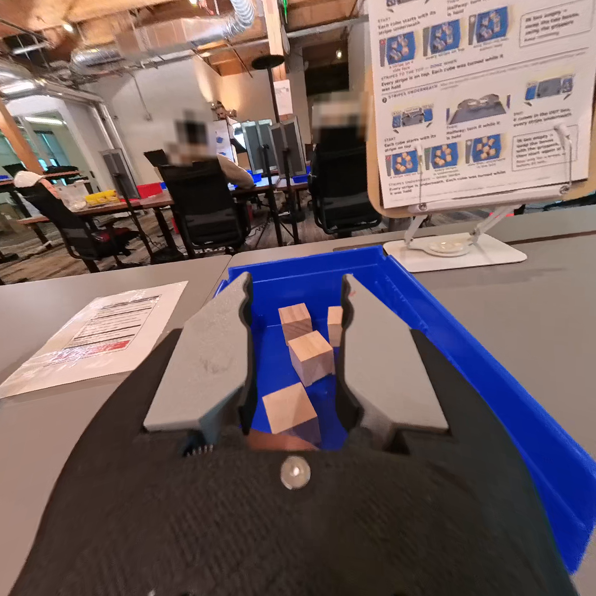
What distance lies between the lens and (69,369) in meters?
0.370

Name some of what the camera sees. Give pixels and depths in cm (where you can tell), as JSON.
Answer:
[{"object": "wooden cubes", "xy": [311, 359], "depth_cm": 26.5}, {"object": "blue bin", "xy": [428, 326]}]

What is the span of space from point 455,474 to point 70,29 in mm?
6871

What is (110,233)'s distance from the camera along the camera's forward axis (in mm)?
2236

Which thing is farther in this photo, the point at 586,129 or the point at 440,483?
the point at 586,129

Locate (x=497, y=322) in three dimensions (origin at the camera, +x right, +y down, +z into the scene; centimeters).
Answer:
(26.0, 3.1, 32.7)

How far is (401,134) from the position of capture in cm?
37.5

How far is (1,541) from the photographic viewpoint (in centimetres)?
19.9

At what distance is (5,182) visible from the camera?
11.323 feet

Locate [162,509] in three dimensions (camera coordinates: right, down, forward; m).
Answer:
(-0.024, 0.038, 0.045)

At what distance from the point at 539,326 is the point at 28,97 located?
25.505ft

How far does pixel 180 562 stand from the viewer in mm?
39

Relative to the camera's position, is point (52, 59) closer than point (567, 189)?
No

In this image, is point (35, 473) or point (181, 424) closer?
point (181, 424)

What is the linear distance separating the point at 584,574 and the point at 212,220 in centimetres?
224.2

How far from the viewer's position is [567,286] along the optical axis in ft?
1.205

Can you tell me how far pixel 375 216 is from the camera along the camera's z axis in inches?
79.13

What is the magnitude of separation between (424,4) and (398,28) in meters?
0.040
